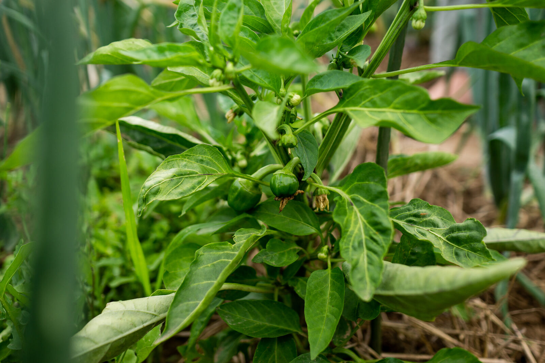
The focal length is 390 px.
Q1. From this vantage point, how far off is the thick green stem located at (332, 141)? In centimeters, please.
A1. Approximately 36 cm.

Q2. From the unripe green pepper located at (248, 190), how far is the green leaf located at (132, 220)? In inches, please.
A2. Approximately 5 in.

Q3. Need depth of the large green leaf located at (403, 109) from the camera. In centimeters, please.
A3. Approximately 27 cm.

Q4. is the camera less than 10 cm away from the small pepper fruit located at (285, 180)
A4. No.

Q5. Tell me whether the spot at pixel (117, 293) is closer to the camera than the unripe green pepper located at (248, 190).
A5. No.

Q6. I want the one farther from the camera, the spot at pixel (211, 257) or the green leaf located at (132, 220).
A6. The green leaf located at (132, 220).

